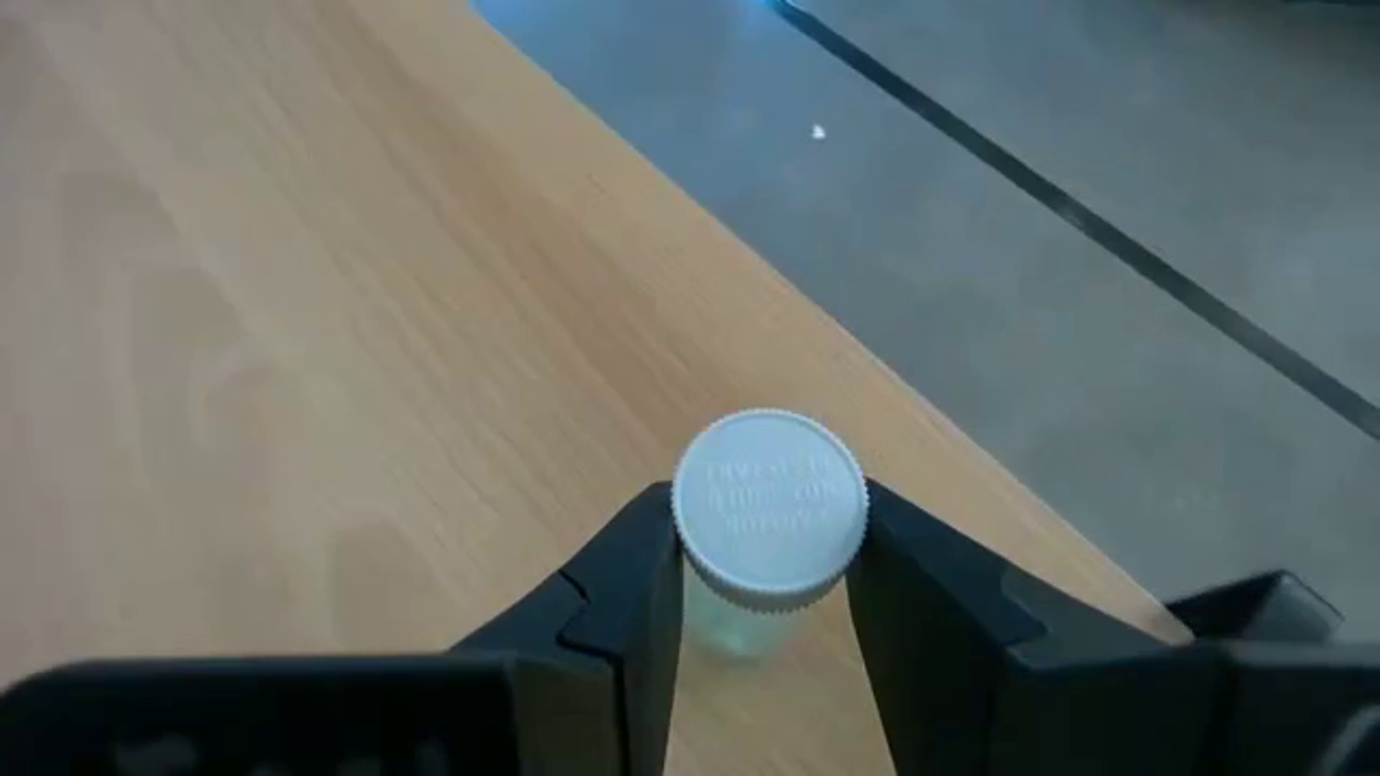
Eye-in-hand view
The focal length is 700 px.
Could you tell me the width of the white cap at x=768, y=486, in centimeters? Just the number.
2.5
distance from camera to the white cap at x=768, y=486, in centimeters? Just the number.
9.1
